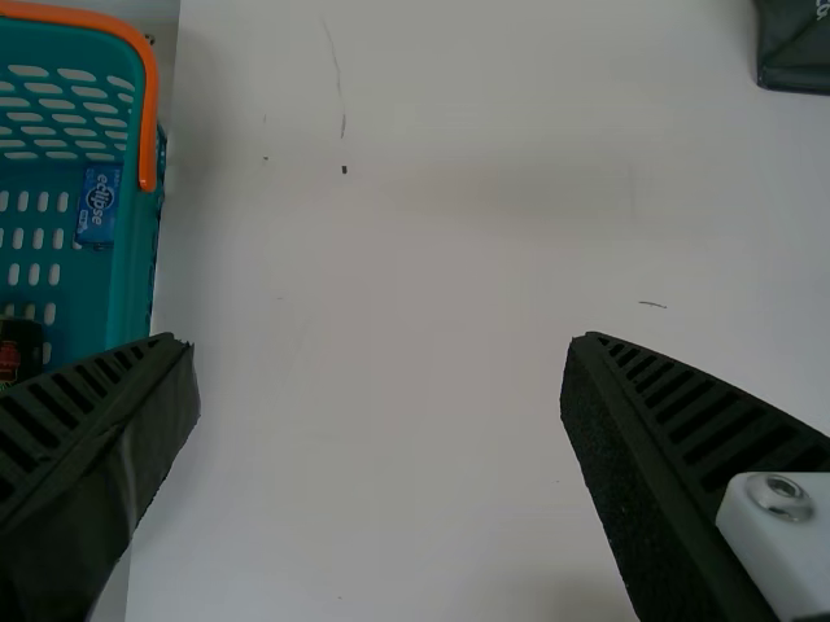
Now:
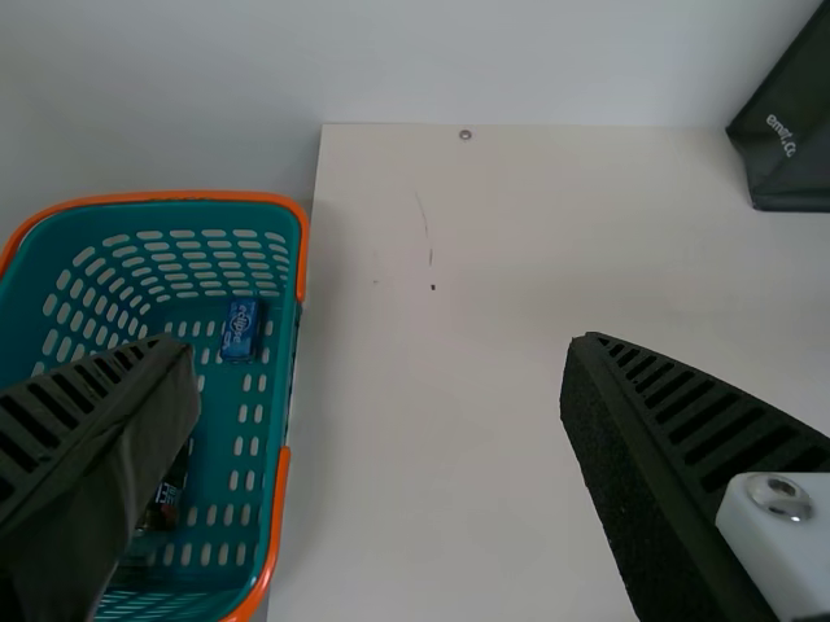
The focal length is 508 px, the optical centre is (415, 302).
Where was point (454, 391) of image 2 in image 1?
[365, 309]
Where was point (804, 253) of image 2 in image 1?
[801, 148]
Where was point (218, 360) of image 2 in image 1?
[76, 246]
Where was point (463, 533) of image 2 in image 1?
[367, 478]
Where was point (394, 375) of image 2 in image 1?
[289, 285]
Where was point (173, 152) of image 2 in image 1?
out of view
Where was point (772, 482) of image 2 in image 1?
on the gripper
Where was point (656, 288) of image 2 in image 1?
[624, 184]
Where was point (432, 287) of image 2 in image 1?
[343, 169]
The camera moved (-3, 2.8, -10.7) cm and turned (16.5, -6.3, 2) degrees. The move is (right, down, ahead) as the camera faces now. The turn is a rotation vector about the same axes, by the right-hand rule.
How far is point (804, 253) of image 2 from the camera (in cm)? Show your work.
Match in image 1: (801, 148)
Lens distortion: small
With the camera's turn undone = (801, 148) rotated by (-16.5, 6.3, -2) degrees = (871, 277)
Disparity in x = 871 − 804 = 67 px
Pixels from centre = 871 − 415 = 456 px
Depth = (focal length × move right − pixels from centre × move ahead) / disparity = (508 × (-3) − 456 × (-10.7)) / 67 = (-1524 − (-4879.2)) / 67 = 3355.2 / 67 = 50.1 cm
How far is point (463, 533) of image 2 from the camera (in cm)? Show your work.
Match in image 1: (367, 478)
Lens distortion: small
With the camera's turn undone = (367, 478) rotated by (-16.5, 6.3, -2) degrees = (430, 666)
Disparity in y = 666 − 533 = 133 px
Pixels from centre = 666 − 302 = 364 px
Depth = (focal length × move down − pixels from centre × move ahead) / disparity = (508 × 2.8 − 364 × (-10.7)) / 133 = (1422.4 − (-3894.8)) / 133 = 5317.2 / 133 = 40.0 cm
